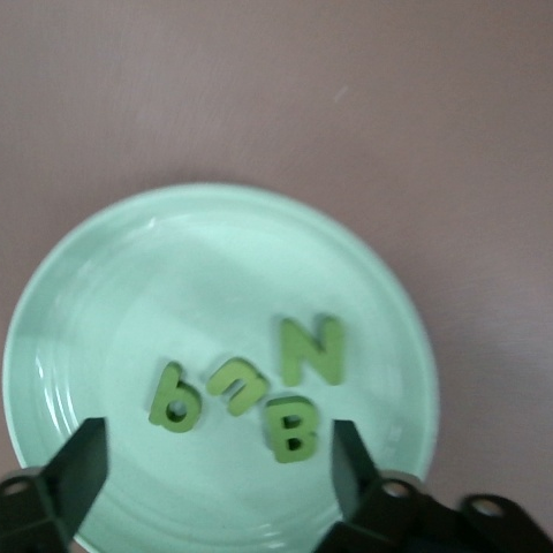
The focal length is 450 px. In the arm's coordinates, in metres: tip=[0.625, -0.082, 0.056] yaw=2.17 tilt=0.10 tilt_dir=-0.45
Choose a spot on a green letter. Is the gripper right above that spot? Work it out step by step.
Green letter: at (177, 403)
Where the gripper would land: (235, 391)
Offset right in the picture ≈ -0.031 m
Offset up in the picture ≈ -0.008 m
Picture right, in the arm's axes = (cos(yaw), sin(yaw)) = (cos(2.17), sin(2.17)) = (-0.564, 0.826)
Picture up, in the arm's axes = (-sin(yaw), cos(yaw)) = (-0.826, -0.564)
Move = offset right × picture right + offset up × picture up = -0.031 × (-0.564, 0.826) + (-0.008) × (-0.826, -0.564) = (0.024, -0.021) m
New position = tip + move = (0.625, -0.082) + (0.024, -0.021) = (0.649, -0.103) m
Distance to move = √(0.024² + (-0.021)²) = 0.032 m
Lined up (within 0.02 m)? 0.032 ≥ 0.02, so no
